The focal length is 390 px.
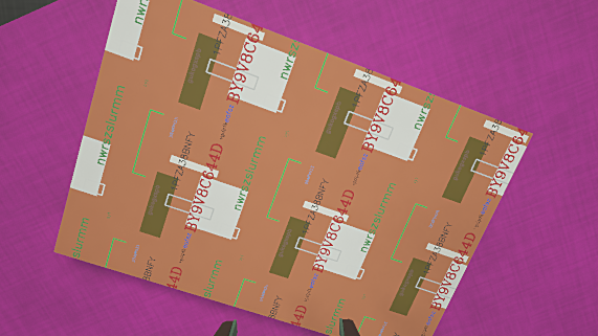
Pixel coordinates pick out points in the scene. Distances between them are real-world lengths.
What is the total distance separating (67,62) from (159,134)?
0.211ft

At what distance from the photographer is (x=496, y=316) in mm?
249

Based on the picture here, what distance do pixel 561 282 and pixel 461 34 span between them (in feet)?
0.558

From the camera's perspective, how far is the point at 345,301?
0.227 m

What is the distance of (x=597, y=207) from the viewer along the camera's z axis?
0.232 m

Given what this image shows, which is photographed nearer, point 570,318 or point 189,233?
point 189,233

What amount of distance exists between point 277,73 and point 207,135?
0.048 meters

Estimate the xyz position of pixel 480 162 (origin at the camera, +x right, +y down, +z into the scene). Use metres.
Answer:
(0.099, -0.003, 0.208)

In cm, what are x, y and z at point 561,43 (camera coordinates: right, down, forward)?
(14.5, -6.9, 20.8)

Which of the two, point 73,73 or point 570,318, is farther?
point 570,318

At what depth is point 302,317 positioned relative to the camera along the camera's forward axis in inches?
9.01

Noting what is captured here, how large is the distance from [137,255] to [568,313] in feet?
0.889

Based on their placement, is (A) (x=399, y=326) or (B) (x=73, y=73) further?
(A) (x=399, y=326)

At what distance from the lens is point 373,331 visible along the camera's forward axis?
0.760 ft

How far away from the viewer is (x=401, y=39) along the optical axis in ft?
0.678

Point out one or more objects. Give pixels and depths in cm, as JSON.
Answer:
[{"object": "book", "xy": [279, 175], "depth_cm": 20.8}]

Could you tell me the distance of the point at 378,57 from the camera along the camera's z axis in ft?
0.685

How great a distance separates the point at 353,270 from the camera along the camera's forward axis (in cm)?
22.2
